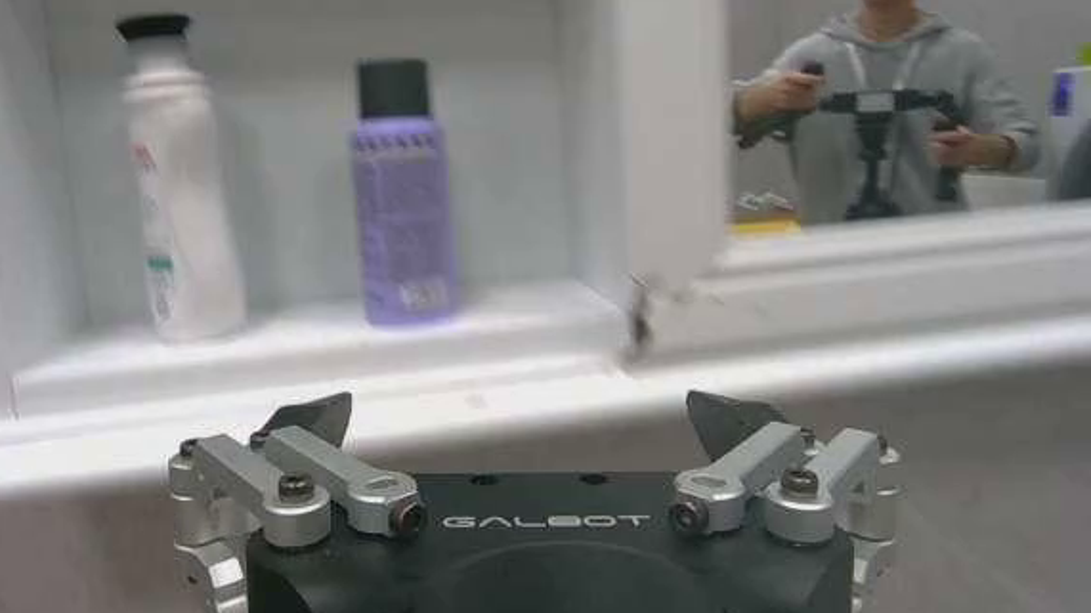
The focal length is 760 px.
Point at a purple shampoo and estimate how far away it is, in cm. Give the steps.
Pixel: (400, 197)
Opposite edges: (391, 59), (412, 324)
Size in the image = sqrt((412 - 391)**2 + (324 - 59)**2) = 266 px
Actual size ~ 11.7 cm
Depth = focal length * actual size / size in the image = 760 * 11.7 / 266 = 33.4 cm
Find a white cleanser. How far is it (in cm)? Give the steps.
Pixel: (176, 178)
Opposite edges: (157, 14), (203, 337)
Size in the image = sqrt((203 - 157)**2 + (337 - 14)**2) = 326 px
Actual size ~ 14.0 cm
Depth = focal length * actual size / size in the image = 760 * 14.0 / 326 = 32.6 cm
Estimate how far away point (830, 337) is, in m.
0.33
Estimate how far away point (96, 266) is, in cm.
37.8
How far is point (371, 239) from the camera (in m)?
0.34
